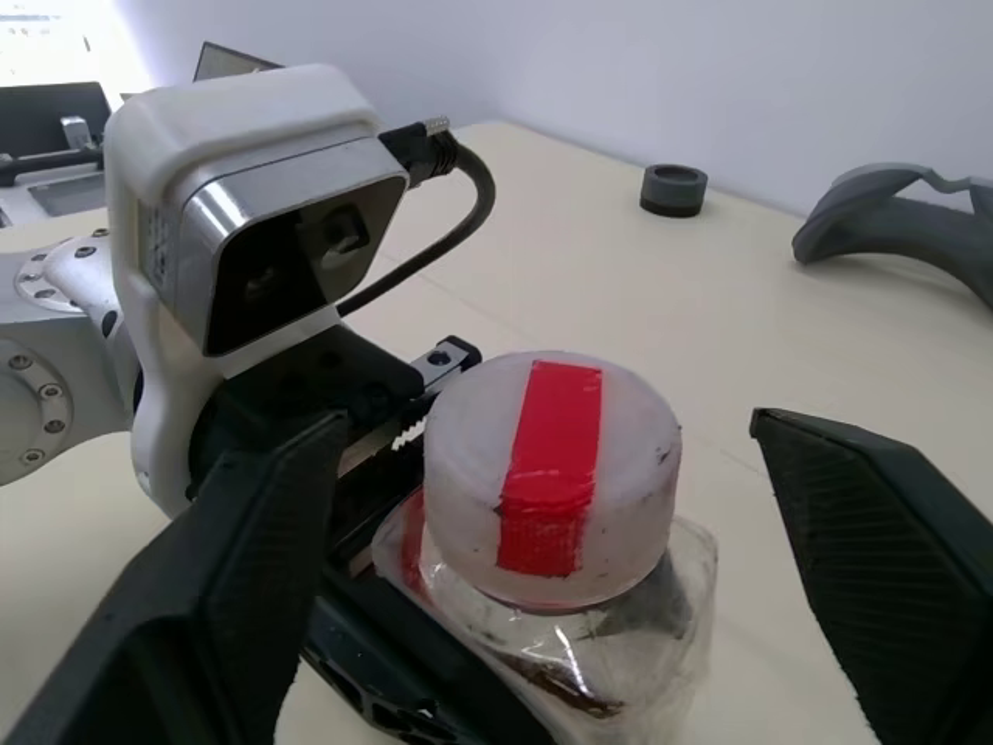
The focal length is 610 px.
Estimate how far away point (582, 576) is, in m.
0.088
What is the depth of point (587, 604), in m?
0.089
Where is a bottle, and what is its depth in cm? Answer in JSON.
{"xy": [539, 544], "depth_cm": 8.8}
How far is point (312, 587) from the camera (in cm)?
8.3
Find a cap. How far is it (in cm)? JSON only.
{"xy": [553, 449], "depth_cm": 9.2}
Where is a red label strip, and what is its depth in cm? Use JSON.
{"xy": [550, 481], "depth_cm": 8.9}
